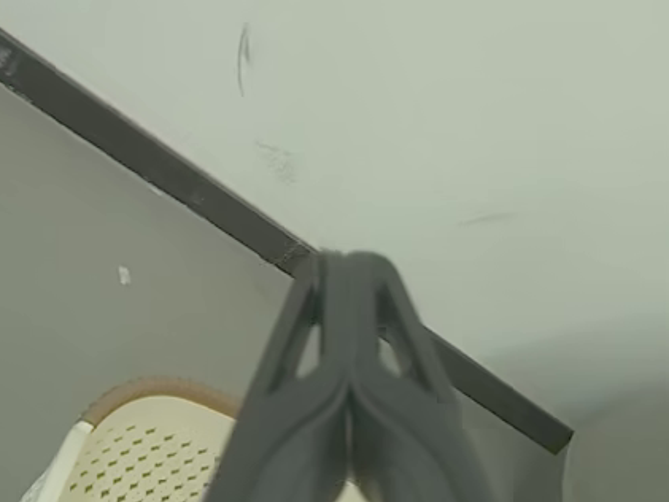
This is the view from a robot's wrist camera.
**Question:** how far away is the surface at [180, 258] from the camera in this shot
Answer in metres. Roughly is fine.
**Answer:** 0.70

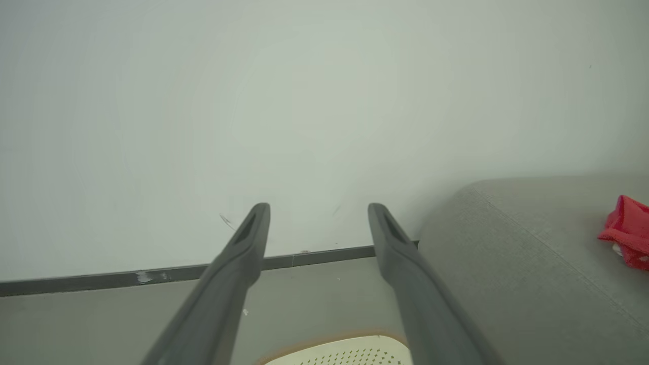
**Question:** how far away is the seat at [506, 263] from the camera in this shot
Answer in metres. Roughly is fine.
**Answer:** 0.41

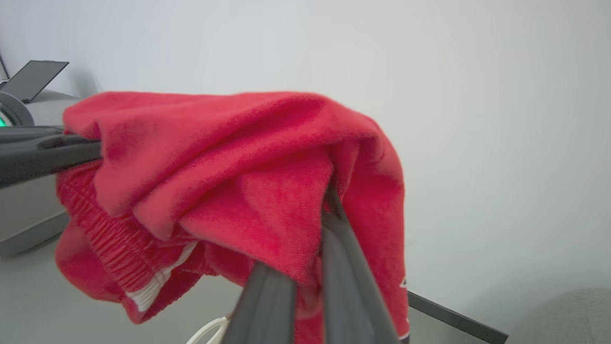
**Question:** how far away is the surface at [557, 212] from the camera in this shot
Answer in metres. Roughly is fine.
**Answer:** 0.39

